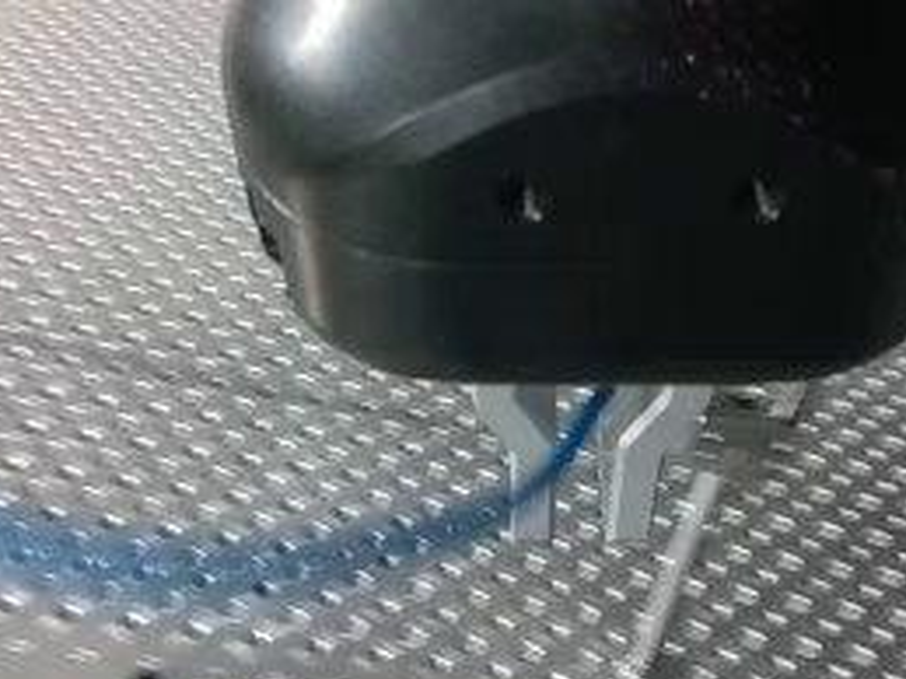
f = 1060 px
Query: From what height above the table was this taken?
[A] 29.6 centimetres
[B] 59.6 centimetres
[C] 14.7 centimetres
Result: A
